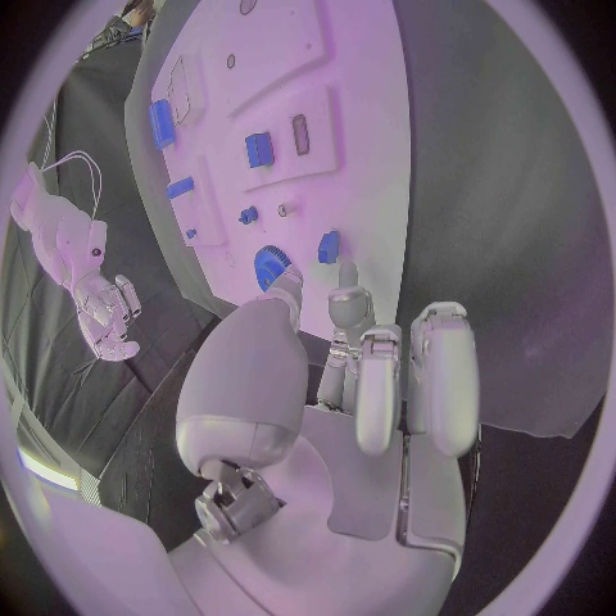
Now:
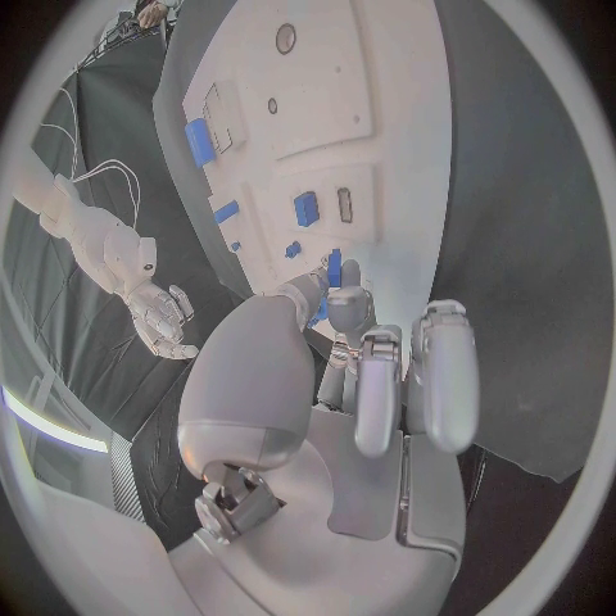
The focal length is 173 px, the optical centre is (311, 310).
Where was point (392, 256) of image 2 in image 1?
[356, 182]
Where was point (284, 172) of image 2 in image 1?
[239, 126]
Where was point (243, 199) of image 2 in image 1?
[198, 172]
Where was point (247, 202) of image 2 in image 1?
[201, 173]
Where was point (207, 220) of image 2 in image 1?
[165, 215]
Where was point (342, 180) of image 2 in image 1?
[296, 108]
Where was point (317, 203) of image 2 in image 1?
[272, 143]
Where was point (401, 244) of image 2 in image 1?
[365, 164]
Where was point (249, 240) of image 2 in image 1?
[205, 223]
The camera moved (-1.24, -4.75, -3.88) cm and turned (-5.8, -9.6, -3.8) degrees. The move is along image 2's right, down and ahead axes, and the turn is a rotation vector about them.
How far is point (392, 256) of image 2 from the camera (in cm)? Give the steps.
Match in image 1: (356, 182)
Lens distortion: too large to triangulate
Depth: about 13.7 cm
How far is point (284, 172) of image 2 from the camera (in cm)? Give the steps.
Match in image 1: (239, 126)
Lens distortion: too large to triangulate
Depth: about 15.9 cm
